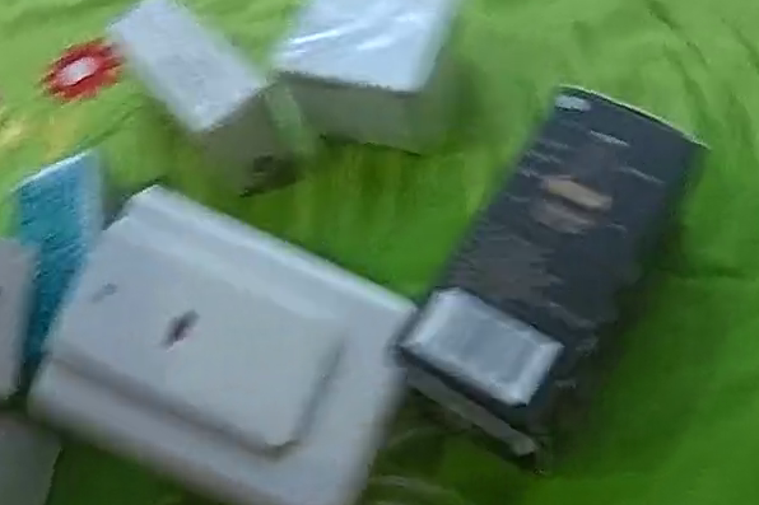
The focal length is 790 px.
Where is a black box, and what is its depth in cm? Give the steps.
Location: (526, 305)
Edges: (476, 219), (624, 311)
Size in the image = √((624 − 476)² + (311 − 219)²) = 174 px
Real size ≈ 3.9 cm
Depth = focal length × real size ÷ size in the image = 790 × 3.9 ÷ 174 = 17.7 cm
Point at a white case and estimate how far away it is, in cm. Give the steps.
Location: (208, 351)
Edges: (74, 292), (384, 430)
Size in the image = √((384 − 74)² + (430 − 292)²) = 339 px
Real size ≈ 8.1 cm
Depth = focal length × real size ÷ size in the image = 790 × 8.1 ÷ 339 = 18.9 cm
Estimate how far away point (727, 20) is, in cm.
22.2
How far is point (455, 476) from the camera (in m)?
0.197
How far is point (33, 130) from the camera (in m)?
0.273
